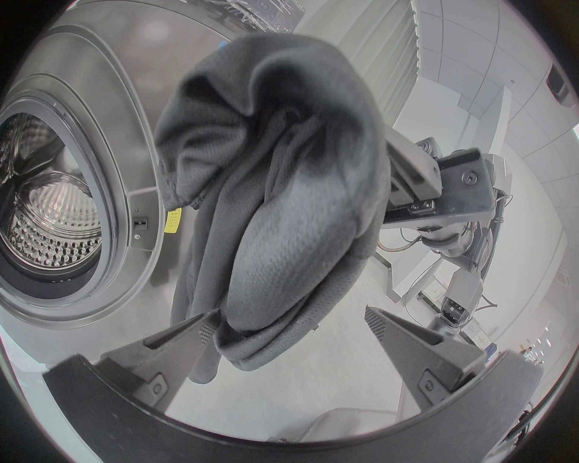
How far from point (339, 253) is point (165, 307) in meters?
0.419

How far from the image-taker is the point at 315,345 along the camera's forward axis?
632 mm

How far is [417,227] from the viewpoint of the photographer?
108 millimetres

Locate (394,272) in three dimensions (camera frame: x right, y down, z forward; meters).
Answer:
(1.329, 0.523, 1.708)

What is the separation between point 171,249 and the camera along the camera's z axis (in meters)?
0.224

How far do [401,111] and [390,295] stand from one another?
249.4 centimetres

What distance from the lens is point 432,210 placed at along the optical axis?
8.5cm

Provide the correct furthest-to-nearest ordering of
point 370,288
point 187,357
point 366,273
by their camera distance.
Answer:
point 366,273 > point 370,288 > point 187,357

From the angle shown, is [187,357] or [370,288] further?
[370,288]

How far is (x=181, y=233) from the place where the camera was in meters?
0.223

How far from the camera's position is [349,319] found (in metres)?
0.888

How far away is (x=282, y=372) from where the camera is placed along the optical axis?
46.7 centimetres

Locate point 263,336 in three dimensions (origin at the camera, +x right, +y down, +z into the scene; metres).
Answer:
(-0.013, 0.054, 0.070)

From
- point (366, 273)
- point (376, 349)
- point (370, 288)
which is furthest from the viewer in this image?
point (366, 273)

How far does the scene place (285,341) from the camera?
0.230 feet

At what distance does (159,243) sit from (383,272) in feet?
7.746

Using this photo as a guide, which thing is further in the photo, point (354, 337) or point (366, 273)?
point (366, 273)

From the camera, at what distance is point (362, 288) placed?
1314 millimetres

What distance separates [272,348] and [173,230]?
0.223 m

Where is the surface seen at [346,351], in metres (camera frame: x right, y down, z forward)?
(0.303, 0.629, 0.667)

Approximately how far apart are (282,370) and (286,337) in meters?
0.628

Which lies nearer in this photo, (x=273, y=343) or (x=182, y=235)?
(x=273, y=343)

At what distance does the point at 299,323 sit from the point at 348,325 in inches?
39.51
